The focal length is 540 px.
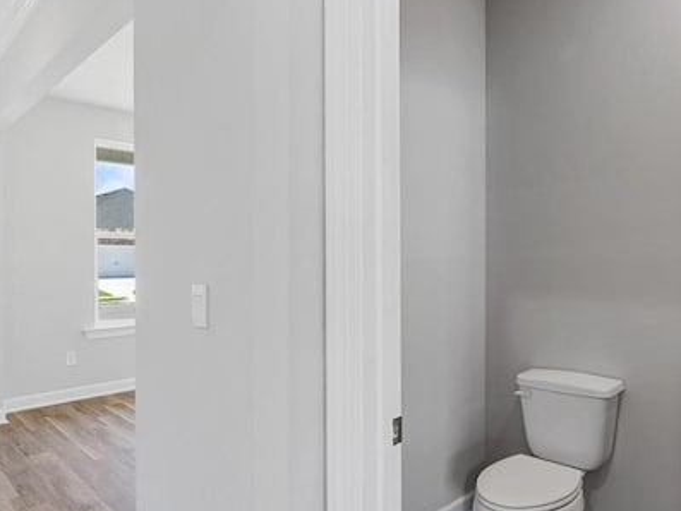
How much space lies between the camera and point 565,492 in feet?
5.80

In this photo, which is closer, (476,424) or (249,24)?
(249,24)

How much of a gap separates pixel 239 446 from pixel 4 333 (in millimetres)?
3853

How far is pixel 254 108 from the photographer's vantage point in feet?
3.79

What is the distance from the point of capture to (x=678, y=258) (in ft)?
6.48

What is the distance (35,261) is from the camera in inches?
177

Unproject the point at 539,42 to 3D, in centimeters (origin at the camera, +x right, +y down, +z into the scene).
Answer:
(90, -96, 238)

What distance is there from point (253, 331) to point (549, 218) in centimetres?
166

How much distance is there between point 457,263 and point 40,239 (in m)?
3.66

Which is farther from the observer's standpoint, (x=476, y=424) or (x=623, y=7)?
(x=476, y=424)

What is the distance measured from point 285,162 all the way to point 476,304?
5.54 feet

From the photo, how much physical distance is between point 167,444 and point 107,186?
4068mm

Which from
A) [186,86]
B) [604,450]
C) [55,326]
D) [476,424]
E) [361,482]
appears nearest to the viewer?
[361,482]

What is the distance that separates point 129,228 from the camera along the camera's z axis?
17.0 feet

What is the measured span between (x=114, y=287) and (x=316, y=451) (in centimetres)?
452

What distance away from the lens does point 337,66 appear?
1.01m

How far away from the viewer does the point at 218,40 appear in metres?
1.27

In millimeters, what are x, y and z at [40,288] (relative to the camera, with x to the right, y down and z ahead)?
(-2451, 276, 4527)

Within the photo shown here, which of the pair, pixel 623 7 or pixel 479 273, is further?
pixel 479 273

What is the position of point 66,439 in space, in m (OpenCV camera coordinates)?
(-1.82, 1.23, 3.66)

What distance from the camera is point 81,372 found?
472 centimetres

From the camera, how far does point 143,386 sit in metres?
1.61

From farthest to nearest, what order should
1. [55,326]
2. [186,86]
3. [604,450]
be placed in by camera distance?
1. [55,326]
2. [604,450]
3. [186,86]
